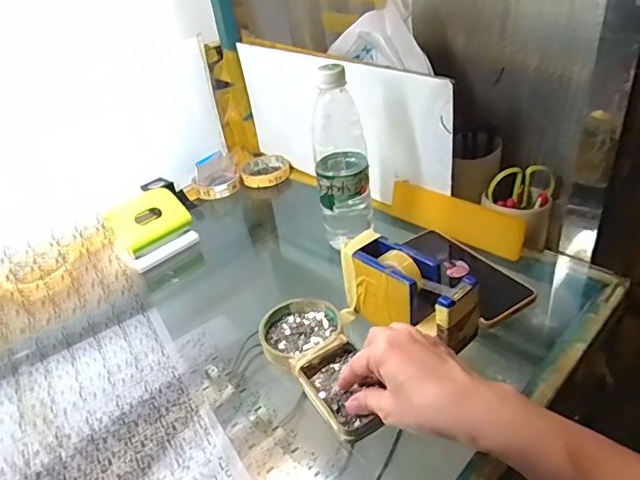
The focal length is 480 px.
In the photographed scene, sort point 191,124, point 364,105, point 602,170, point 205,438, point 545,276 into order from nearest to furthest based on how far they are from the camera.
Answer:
point 205,438 → point 602,170 → point 545,276 → point 364,105 → point 191,124

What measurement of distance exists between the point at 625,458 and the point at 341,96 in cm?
42.2

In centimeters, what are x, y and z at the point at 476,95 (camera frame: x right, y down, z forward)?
(22.2, -20.5, 68.7)

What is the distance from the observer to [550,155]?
0.637m

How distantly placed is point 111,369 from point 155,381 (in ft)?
0.193

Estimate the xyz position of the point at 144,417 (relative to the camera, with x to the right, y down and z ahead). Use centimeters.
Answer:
(-16.4, 16.6, 44.9)

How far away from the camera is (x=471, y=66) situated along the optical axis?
2.196 ft

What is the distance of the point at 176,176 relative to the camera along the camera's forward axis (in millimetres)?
840

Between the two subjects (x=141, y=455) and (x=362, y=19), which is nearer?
(x=141, y=455)

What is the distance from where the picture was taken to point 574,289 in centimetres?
56.4

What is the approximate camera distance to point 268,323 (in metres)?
0.506

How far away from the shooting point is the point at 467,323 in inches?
17.19

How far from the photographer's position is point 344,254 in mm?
493

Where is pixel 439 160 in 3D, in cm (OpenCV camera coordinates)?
(15.0, -9.9, 60.5)

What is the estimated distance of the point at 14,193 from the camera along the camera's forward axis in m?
0.798

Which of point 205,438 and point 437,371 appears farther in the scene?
point 205,438

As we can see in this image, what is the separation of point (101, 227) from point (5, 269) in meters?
0.120

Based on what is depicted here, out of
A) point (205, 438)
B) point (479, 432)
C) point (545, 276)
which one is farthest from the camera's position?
point (545, 276)

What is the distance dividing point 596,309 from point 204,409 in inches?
15.80

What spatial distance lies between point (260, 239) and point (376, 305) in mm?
585

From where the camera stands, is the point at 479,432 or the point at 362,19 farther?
the point at 362,19

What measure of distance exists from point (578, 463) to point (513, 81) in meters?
0.490

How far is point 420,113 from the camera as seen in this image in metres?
0.589
